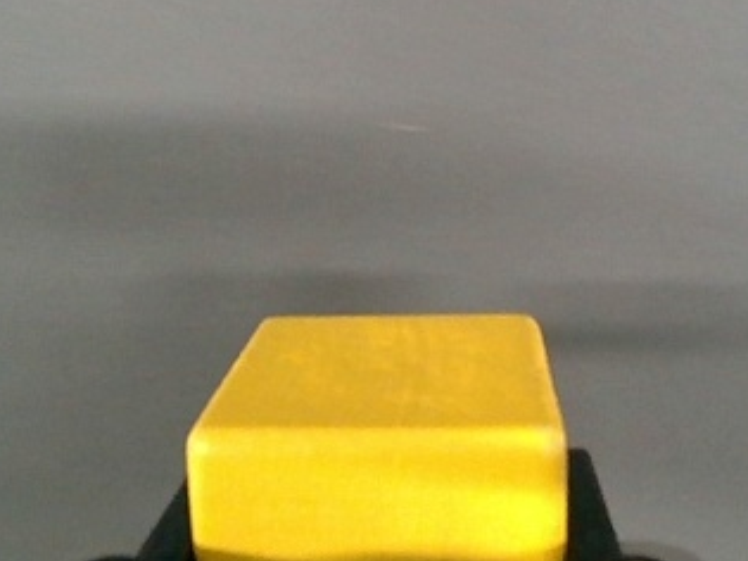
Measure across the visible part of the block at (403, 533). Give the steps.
Physical span ≈ 5.0 cm
Opposite edges: (195, 533), (563, 533)
Span in the image = 563 − 195 = 368 px
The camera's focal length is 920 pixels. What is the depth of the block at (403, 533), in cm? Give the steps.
Depth = focal length × physical span / span in the image = 920 × 5.0 / 368 = 12.5 cm
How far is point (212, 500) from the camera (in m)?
0.124
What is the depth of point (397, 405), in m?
0.129
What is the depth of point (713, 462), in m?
0.246
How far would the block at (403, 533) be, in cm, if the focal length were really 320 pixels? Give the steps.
Depth = focal length × physical span / span in the image = 320 × 5.0 / 368 = 4.3 cm
